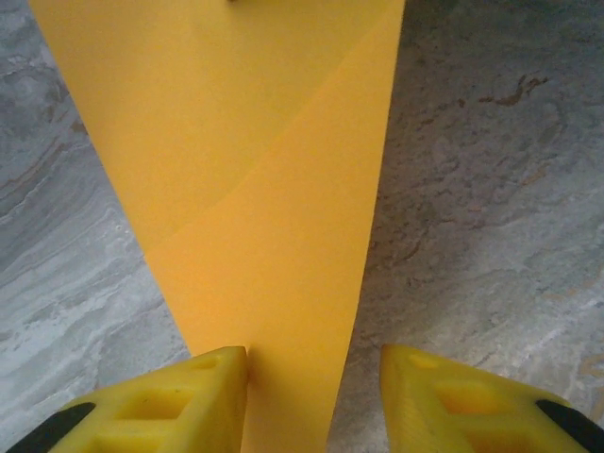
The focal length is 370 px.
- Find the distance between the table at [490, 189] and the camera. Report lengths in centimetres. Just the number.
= 9.5
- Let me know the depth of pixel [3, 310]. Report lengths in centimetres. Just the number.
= 12.9
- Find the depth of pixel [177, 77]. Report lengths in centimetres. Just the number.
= 10.9
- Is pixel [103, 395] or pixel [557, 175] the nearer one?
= pixel [103, 395]
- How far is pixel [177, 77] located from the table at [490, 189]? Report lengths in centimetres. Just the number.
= 9.3
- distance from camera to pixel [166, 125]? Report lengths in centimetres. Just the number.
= 11.1
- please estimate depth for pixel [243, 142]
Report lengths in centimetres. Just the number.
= 10.5
